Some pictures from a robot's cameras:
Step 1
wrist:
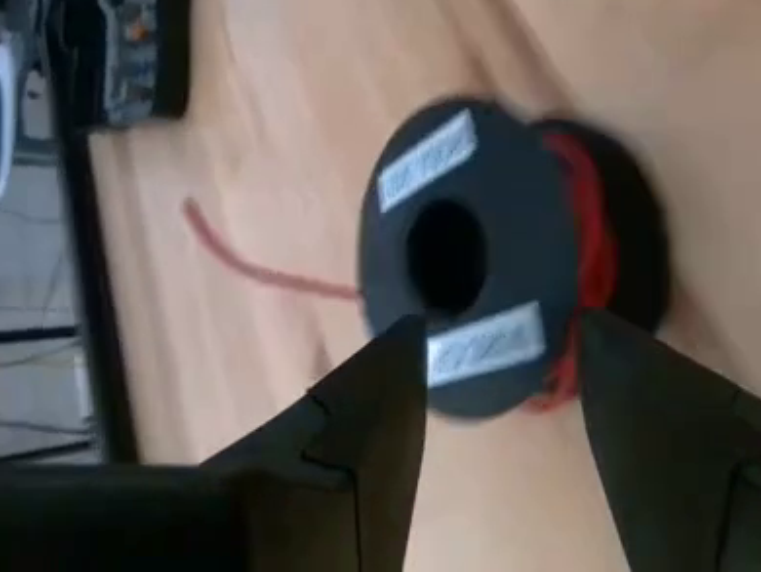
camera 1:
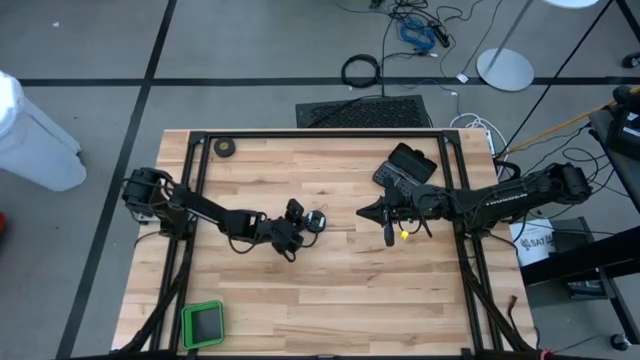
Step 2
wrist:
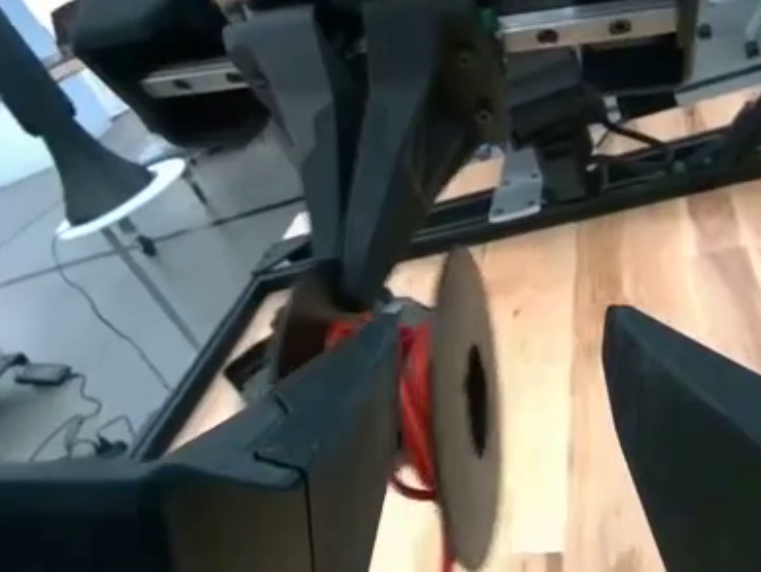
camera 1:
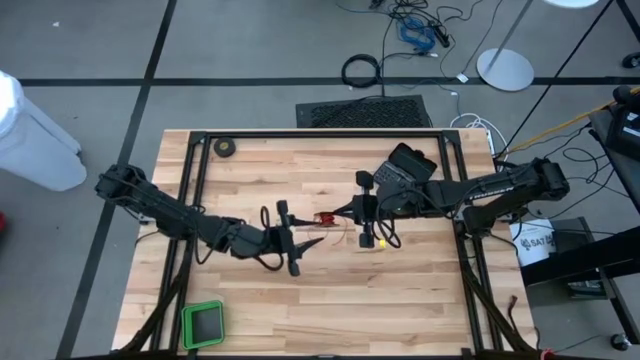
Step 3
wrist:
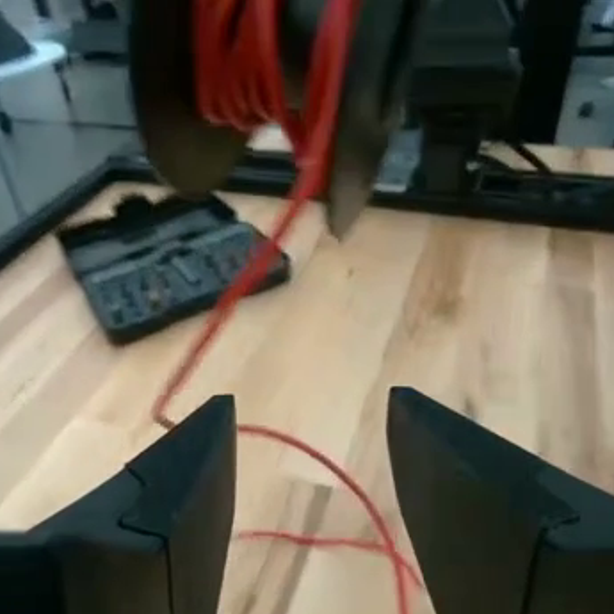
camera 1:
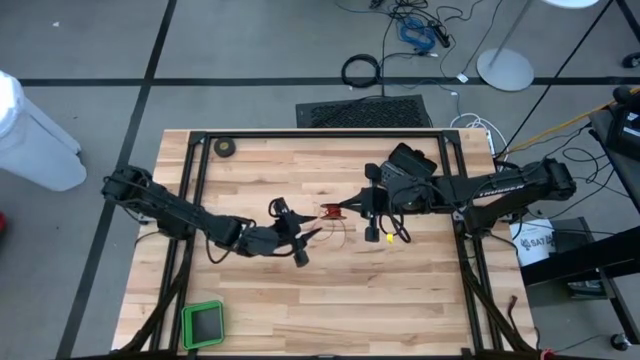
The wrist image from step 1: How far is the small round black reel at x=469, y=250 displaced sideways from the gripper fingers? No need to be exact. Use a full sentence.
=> The sideways correction needed to align the end effector with the small round black reel at x=469, y=250 is 7 mm to the left.
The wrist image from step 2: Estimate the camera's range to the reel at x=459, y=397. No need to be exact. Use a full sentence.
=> The reel at x=459, y=397 has a depth from the camera of 135 mm.
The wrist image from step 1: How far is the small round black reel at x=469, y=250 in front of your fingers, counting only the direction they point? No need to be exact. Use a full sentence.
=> The forward offset of the small round black reel at x=469, y=250 from the gripper's fingertips along the tool axis is 36 mm.
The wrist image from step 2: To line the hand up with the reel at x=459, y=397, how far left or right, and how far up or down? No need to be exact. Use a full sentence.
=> The lateral and vertical move bringing the gripper in line with the reel at x=459, y=397 is 9 mm to the left and 25 mm down.
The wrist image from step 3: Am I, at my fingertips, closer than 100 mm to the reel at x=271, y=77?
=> yep
